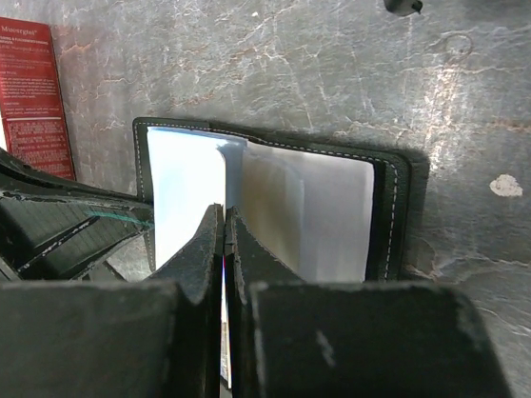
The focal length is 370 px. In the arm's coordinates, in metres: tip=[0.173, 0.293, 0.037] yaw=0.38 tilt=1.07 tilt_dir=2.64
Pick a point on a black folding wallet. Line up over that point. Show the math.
Black folding wallet: pixel (390, 167)
Going straight down, the gripper lands at: (268, 204)
Gap right in the image ≈ 0.056 m
Gap up in the image ≈ 0.022 m
Image right, in the arm's axes = (cos(yaw), sin(yaw)) = (cos(0.38), sin(0.38)) = (0.929, 0.371)
Image up, in the arm's axes = (-sin(yaw), cos(yaw)) = (-0.371, 0.929)
Move = gap right × image right + gap up × image up = 0.056 × (0.929, 0.371) + 0.022 × (-0.371, 0.929) = (0.044, 0.041) m
Goal = tip + move = (0.173, 0.293) + (0.044, 0.041) = (0.217, 0.334) m
Distance to move = √(0.044² + 0.041²) = 0.060 m
Already lined up (within 0.02 m)? 0.060 ≥ 0.02, so no
